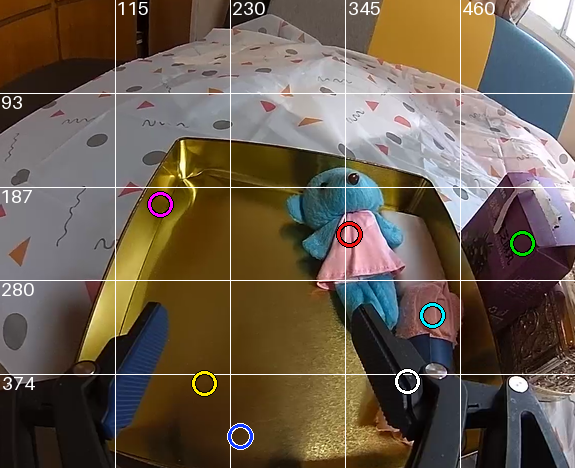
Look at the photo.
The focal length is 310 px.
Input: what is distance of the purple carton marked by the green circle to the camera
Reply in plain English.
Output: Its depth is about 19.7 cm.
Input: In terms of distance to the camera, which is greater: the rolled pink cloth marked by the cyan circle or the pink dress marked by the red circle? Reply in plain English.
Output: That would be the pink dress.
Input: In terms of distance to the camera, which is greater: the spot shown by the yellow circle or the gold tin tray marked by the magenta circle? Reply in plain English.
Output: the gold tin tray marked by the magenta circle
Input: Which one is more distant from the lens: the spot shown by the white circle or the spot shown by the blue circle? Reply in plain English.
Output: It's the spot shown by the blue circle.
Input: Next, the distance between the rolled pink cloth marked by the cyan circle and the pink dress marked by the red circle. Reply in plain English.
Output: I get 9.5 cm.
